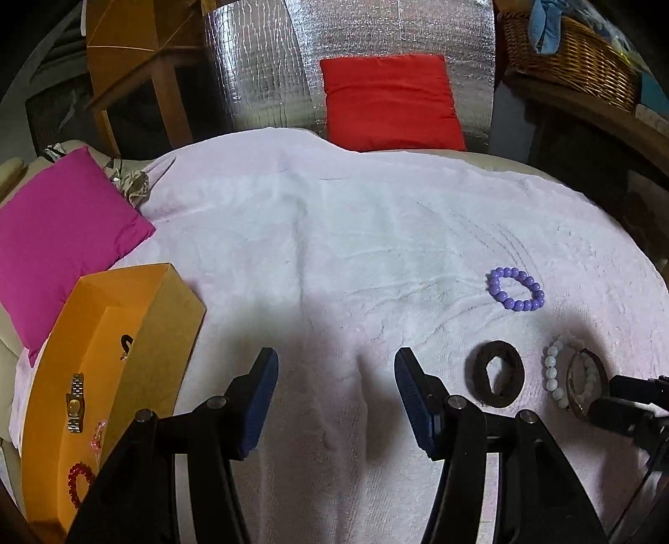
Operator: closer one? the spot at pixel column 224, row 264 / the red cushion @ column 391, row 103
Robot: the spot at pixel column 224, row 264
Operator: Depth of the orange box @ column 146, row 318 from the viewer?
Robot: about 142 mm
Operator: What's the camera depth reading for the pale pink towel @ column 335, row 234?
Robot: about 281 mm
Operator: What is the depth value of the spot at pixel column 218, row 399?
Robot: about 76 mm
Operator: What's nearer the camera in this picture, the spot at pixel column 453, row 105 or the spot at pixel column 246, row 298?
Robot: the spot at pixel column 246, row 298
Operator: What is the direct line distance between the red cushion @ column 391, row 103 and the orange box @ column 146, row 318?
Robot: about 748 mm
